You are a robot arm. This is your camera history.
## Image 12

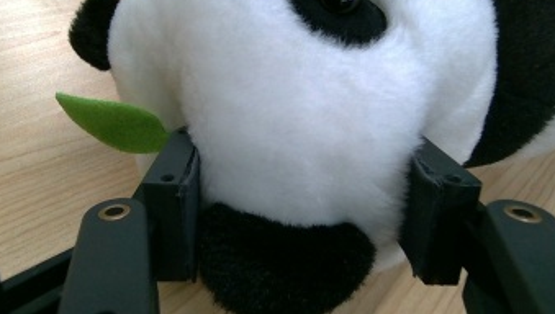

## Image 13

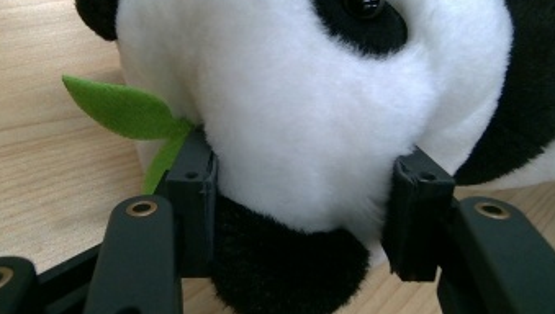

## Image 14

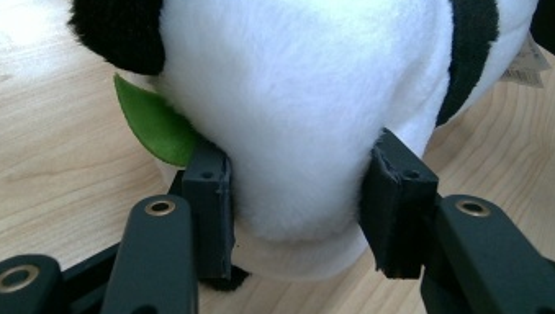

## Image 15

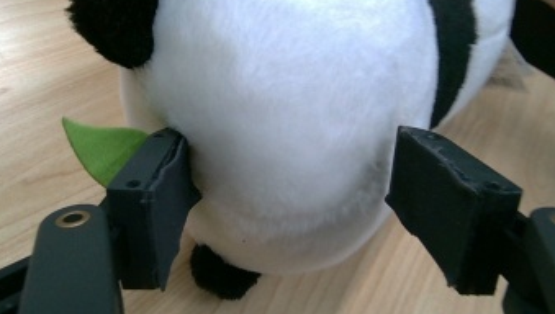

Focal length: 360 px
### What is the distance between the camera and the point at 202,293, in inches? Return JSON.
{"estimate_in": 5.9}

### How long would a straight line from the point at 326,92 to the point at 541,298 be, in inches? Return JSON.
{"estimate_in": 2.2}

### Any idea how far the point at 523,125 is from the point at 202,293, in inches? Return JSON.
{"estimate_in": 13.6}

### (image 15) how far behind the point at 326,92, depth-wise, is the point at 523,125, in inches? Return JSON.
{"estimate_in": 10.6}

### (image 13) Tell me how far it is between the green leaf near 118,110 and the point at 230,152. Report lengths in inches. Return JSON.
{"estimate_in": 1.5}

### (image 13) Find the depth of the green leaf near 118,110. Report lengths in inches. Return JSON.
{"estimate_in": 3.9}

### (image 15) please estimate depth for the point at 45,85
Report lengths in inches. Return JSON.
{"estimate_in": 7.4}

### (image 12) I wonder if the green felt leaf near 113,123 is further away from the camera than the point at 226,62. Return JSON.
{"estimate": true}

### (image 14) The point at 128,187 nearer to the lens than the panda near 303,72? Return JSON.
{"estimate": false}

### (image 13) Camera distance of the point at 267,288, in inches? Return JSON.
{"estimate_in": 3.8}

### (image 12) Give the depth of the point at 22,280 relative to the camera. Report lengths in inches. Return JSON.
{"estimate_in": 2.5}

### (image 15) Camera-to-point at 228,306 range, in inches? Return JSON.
{"estimate_in": 5.9}

